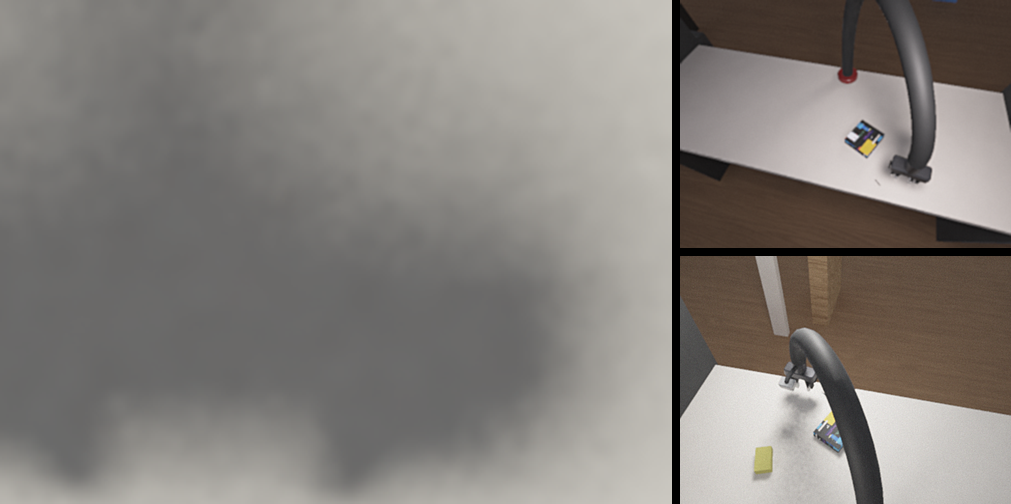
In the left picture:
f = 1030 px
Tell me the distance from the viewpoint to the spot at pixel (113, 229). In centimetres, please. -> 15.9
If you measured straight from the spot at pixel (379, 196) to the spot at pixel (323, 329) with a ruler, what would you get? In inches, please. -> 0.9
